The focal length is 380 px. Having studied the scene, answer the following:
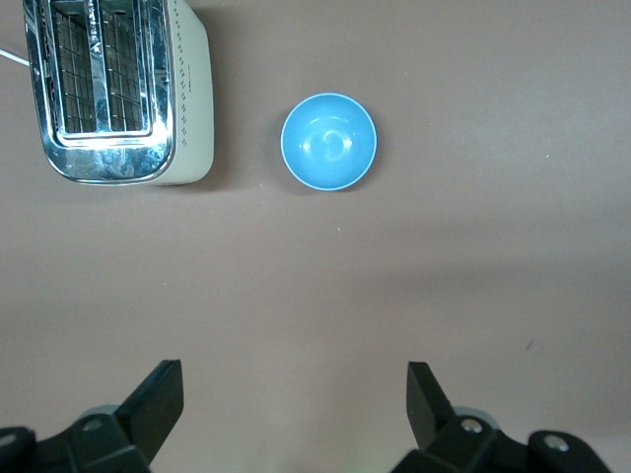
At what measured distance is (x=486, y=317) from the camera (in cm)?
60.6

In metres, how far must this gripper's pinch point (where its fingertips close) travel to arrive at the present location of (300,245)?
0.441

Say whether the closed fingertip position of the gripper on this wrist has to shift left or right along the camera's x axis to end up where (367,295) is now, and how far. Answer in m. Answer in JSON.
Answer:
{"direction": "right", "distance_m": 0.087}

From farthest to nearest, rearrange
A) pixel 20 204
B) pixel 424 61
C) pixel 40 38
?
pixel 20 204, pixel 424 61, pixel 40 38

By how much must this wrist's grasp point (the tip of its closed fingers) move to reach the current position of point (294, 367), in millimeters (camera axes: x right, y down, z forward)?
(-29, 144, 459)

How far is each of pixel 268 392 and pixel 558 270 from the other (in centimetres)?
50.3

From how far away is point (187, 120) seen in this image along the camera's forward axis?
472 mm

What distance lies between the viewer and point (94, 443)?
0.100 meters

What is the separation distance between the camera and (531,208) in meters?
0.584

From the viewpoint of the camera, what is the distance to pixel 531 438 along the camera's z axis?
10.0 cm

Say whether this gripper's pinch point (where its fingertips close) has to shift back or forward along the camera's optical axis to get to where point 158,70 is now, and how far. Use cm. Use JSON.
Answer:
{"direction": "forward", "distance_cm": 26.9}

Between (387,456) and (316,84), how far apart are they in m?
0.614

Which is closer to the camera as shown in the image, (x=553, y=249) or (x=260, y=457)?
(x=553, y=249)

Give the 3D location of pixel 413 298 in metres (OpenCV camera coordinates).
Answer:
(0.151, 0.091, 0.606)

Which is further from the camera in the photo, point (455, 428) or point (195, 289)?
point (195, 289)

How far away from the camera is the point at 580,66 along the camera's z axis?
1.829ft

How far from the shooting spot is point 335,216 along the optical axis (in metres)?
0.596

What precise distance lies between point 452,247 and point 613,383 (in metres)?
0.348

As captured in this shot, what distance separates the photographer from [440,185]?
0.584 metres

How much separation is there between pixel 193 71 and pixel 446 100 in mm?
361

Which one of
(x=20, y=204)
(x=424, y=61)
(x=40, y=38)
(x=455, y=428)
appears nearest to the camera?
(x=455, y=428)

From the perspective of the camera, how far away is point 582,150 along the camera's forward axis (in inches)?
22.50

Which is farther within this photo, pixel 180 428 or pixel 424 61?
pixel 180 428

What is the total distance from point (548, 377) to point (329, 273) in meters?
0.395

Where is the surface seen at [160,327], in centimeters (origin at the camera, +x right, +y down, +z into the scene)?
(-25.8, 14.2, 62.1)

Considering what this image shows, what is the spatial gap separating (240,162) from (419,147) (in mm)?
275

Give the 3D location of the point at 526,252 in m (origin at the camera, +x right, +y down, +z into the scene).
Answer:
(0.325, 0.019, 0.592)
